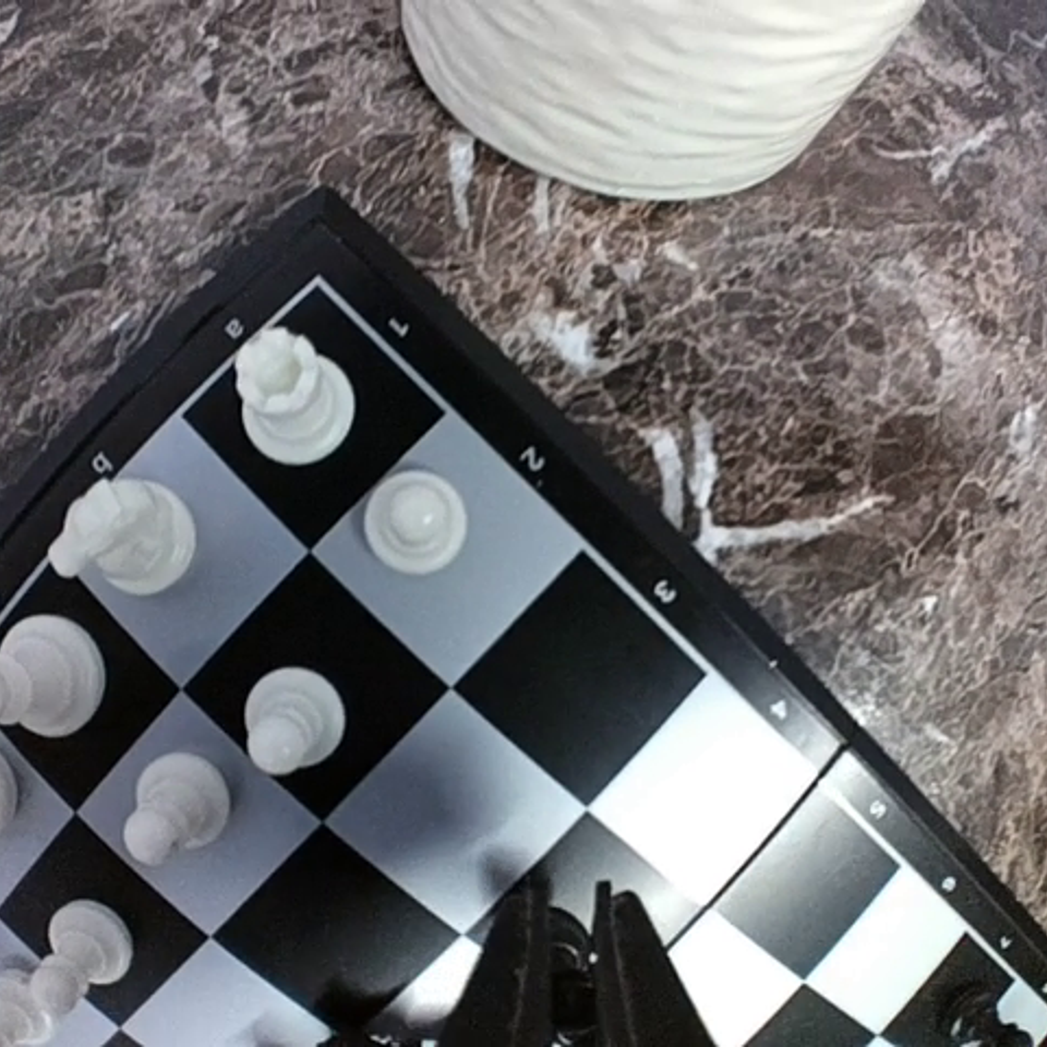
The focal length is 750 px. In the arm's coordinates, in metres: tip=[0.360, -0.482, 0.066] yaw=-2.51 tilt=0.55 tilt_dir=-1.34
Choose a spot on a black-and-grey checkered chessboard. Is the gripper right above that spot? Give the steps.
Black-and-grey checkered chessboard: pixel (542, 725)
Spot straight below the gripper: (534, 856)
Offset right in the picture: about 0.002 m
Offset up in the picture: about 0.023 m
Picture right, in the arm's axes = (cos(yaw), sin(yaw)) = (cos(-2.51), sin(-2.51)) = (-0.807, -0.590)
Picture up, in the arm's axes = (-sin(yaw), cos(yaw)) = (0.590, -0.807)
Move = offset right * picture right + offset up * picture up = 0.002 * (-0.807, -0.590) + 0.023 * (0.590, -0.807) = (0.012, -0.020) m
New position = tip + move = (0.360, -0.482) + (0.012, -0.020) = (0.372, -0.502) m
Distance to move = sqrt(0.012^2 + (-0.020)^2) = 0.023 m
Lined up (within 0.02 m)? 0.023 >= 0.02, so no
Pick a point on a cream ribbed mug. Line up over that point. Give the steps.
Cream ribbed mug: pixel (657, 99)
Spot straight below the gripper: (534, 856)
Offset right in the picture: about 0.017 m
Offset up in the picture: about 0.125 m
Picture right, in the arm's axes = (cos(yaw), sin(yaw)) = (cos(-2.51), sin(-2.51)) = (-0.807, -0.590)
Picture up, in the arm's axes = (-sin(yaw), cos(yaw)) = (0.590, -0.807)
Move = offset right * picture right + offset up * picture up = 0.017 * (-0.807, -0.590) + 0.125 * (0.590, -0.807) = (0.060, -0.111) m
New position = tip + move = (0.360, -0.482) + (0.060, -0.111) = (0.420, -0.593) m
Distance to move = sqrt(0.060^2 + (-0.111)^2) = 0.126 m
Lined up to begin with (within 0.02 m)? 0.126 >= 0.02, so no
